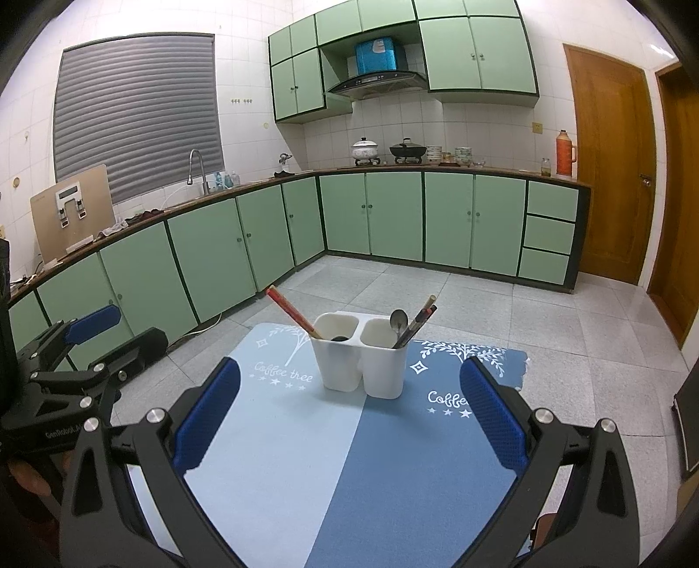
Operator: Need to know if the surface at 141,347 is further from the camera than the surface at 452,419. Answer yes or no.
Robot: No.
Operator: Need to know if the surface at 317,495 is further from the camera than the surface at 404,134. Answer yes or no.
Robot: No.
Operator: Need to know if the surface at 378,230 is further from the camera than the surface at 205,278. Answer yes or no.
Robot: Yes.
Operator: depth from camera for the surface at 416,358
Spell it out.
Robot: Fifty centimetres.
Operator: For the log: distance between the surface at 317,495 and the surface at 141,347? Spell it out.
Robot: Thirty centimetres.
